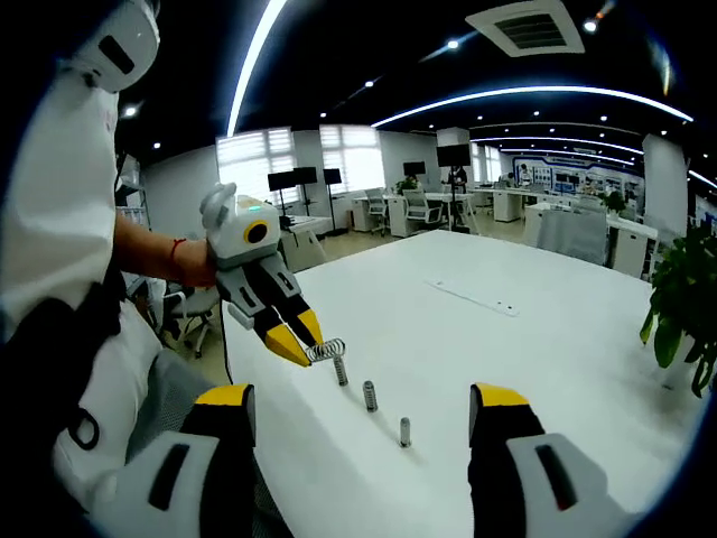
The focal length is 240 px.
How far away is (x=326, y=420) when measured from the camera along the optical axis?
1.009 feet

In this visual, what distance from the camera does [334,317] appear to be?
1.940 ft

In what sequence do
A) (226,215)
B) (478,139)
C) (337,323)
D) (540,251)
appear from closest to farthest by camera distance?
(226,215) → (337,323) → (540,251) → (478,139)

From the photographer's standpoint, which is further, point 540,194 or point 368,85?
point 540,194

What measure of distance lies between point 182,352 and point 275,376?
6.919ft

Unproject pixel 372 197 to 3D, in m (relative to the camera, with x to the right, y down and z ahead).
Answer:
(0.195, -1.619, 4.589)

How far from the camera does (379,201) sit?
4.541 m

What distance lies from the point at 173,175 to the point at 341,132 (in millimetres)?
3780

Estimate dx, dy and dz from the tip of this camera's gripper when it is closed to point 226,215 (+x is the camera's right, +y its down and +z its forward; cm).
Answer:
(-13.5, -12.2, 7.0)

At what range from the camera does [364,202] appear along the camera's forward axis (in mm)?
4845

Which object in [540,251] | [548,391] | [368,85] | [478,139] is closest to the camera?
[548,391]

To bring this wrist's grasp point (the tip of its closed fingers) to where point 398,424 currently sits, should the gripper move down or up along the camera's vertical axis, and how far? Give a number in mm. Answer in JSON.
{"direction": "down", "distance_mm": 147}

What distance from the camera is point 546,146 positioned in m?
4.615

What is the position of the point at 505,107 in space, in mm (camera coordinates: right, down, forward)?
(3076, -3678, 3367)

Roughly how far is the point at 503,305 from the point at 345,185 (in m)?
5.146

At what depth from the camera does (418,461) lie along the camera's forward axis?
22.7 cm

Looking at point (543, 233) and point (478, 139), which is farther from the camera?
point (478, 139)

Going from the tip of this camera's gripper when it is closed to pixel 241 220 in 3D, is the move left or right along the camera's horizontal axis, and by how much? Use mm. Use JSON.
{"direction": "left", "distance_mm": 120}

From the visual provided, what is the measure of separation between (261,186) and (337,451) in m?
4.835

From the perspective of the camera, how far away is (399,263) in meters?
0.892

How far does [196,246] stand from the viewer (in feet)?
0.779

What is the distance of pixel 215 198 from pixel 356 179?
5.505 metres

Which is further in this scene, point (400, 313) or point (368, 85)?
point (368, 85)

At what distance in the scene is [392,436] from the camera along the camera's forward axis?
0.271 meters

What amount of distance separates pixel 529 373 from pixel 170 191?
5177mm

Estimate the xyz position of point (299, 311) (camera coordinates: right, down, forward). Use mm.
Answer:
(-67, 35, 244)

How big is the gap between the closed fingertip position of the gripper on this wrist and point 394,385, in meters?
0.270
